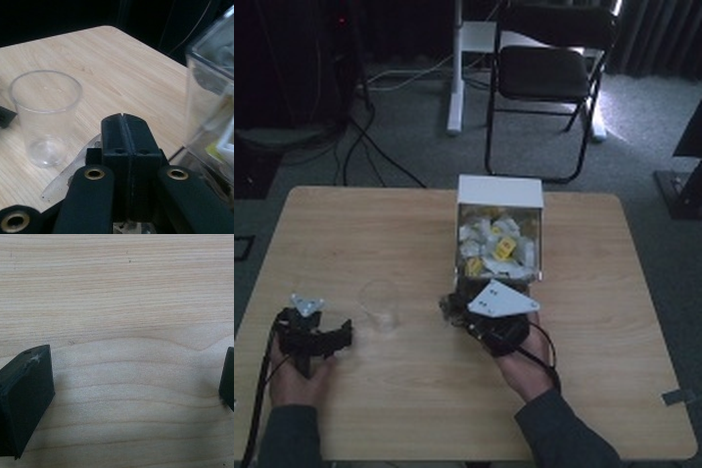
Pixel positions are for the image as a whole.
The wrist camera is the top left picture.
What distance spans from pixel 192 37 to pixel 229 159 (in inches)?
59.96

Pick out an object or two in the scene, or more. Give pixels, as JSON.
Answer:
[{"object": "clear plastic cup", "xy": [45, 117]}, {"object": "pale translucent packet", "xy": [69, 178]}]

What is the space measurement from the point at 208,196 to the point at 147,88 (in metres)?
0.39

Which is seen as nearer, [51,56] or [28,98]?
[28,98]

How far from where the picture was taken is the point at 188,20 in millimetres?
1472

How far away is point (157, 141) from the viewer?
0.34 meters

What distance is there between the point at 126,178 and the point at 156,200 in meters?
0.01

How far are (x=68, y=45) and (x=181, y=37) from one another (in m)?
1.19

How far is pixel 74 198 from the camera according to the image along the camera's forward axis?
0.202 feet

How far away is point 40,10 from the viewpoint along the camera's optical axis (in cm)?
137.7

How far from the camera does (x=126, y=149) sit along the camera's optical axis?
0.09 meters

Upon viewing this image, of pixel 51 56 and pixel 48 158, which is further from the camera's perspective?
pixel 51 56

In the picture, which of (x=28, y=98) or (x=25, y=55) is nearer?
(x=28, y=98)

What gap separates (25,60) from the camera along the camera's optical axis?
1.442 feet

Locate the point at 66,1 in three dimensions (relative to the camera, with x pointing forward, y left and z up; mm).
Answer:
(1453, 304, 684)

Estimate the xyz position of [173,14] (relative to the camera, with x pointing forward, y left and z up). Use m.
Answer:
(1.491, -0.329, 0.605)

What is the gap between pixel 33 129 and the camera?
0.23 m

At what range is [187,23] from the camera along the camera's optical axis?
4.861 feet
